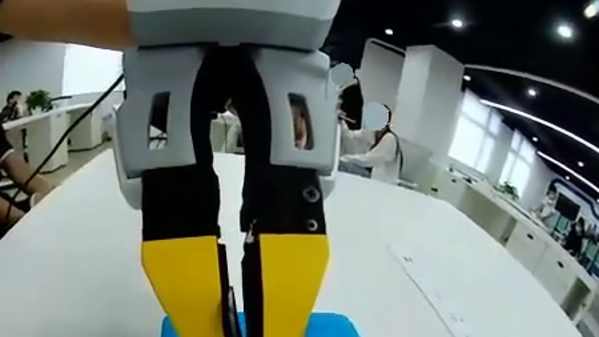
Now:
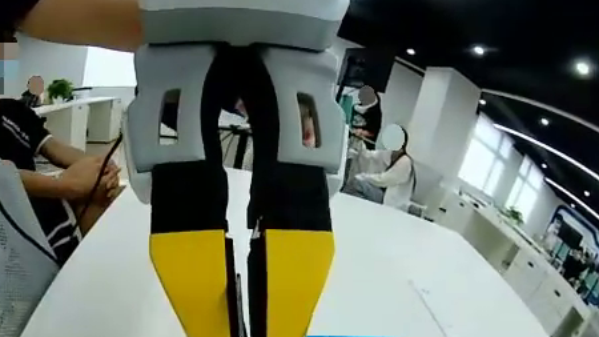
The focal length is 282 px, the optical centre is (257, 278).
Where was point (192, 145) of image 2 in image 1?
moved
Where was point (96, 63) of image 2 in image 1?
[74, 72]
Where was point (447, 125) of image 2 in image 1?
[433, 103]
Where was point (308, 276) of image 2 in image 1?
moved
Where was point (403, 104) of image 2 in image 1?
[385, 83]
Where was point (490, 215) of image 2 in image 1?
[484, 190]
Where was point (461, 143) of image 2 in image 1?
[448, 120]
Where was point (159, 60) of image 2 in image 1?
moved
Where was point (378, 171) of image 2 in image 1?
[363, 151]
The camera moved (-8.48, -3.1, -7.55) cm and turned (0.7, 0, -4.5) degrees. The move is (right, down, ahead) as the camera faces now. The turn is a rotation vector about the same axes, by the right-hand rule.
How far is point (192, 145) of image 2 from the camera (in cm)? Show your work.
Same point in image 1: it moved, so can't triangulate
Depth by eye ≈ 7.7 cm
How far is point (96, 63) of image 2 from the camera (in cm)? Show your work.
Same point in image 1: (74, 72)
Lens distortion: too large to triangulate
Depth by eye ≈ 297.6 cm
